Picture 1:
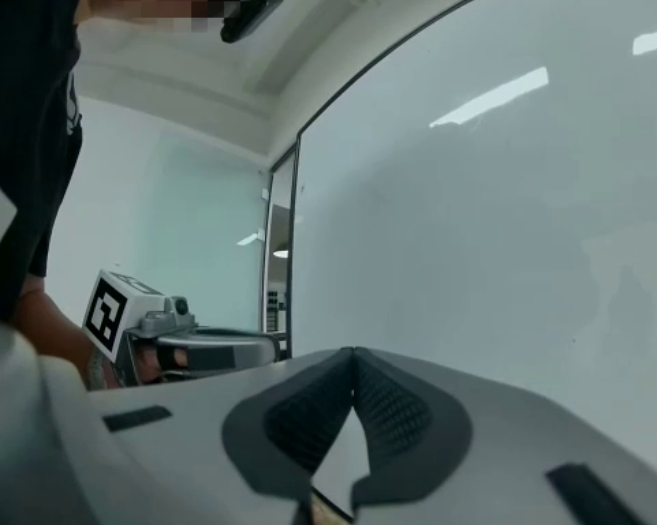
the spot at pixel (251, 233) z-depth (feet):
4.9
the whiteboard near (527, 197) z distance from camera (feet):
0.4
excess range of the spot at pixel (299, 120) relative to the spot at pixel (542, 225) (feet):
3.9
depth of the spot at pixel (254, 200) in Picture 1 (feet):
5.1
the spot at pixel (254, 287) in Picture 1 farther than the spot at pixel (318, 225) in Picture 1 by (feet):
3.6
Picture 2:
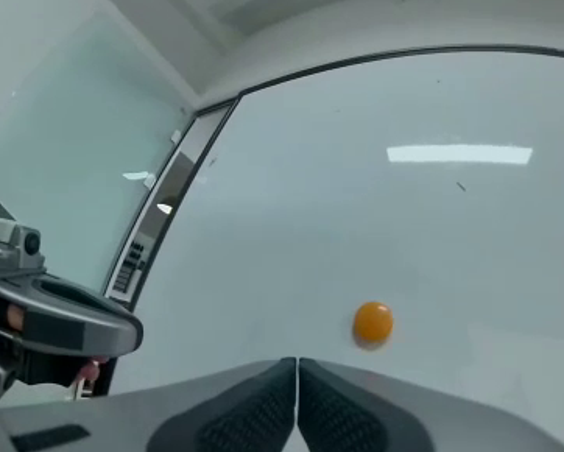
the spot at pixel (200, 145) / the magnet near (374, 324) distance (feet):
5.8
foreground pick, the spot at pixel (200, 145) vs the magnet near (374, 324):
magnet near (374, 324)
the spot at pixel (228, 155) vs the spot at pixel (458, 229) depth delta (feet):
0.7
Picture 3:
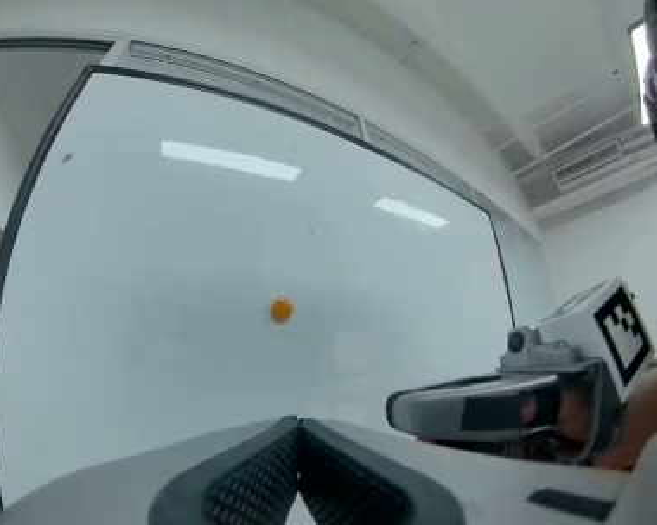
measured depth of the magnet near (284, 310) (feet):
1.2
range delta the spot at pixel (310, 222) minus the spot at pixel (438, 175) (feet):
-4.0
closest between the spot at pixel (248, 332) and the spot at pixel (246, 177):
spot at pixel (248, 332)
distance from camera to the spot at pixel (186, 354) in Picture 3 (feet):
0.9
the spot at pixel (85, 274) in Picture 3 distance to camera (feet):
0.7
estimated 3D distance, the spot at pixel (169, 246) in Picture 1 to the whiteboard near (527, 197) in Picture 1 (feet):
5.1
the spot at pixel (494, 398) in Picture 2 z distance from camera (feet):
0.3
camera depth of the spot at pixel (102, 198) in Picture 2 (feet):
3.7
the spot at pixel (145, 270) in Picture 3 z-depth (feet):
0.9
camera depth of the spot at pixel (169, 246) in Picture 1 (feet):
3.8
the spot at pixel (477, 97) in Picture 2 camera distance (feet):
0.7
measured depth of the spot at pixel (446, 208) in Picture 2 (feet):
0.6
